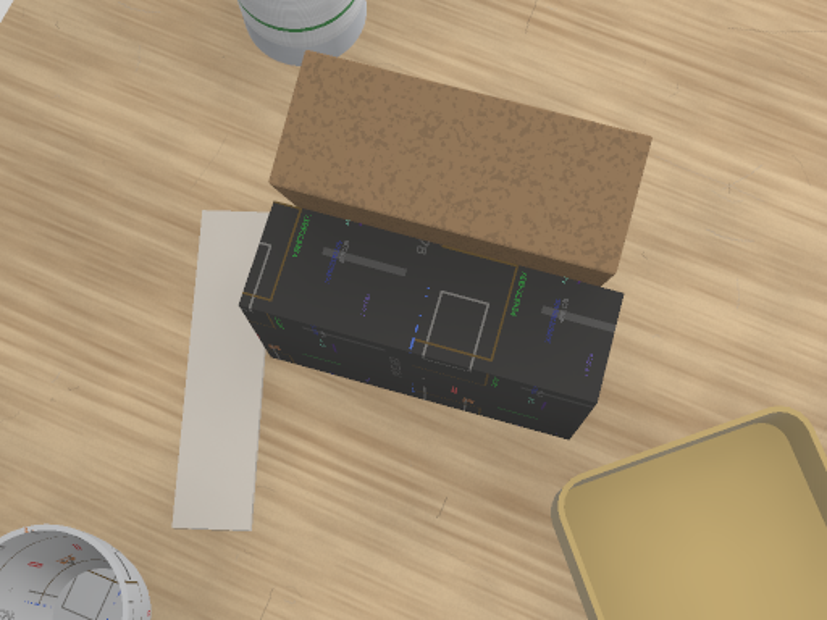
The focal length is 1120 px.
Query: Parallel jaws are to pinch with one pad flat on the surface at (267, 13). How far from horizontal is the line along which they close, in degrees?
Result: roughly 0°
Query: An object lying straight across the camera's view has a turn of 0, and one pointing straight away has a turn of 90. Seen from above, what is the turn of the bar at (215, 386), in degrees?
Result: roughly 88°
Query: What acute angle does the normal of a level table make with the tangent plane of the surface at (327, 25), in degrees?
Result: roughly 0°
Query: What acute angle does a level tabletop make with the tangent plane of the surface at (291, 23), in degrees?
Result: roughly 90°
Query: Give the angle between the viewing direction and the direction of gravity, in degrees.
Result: roughly 16°
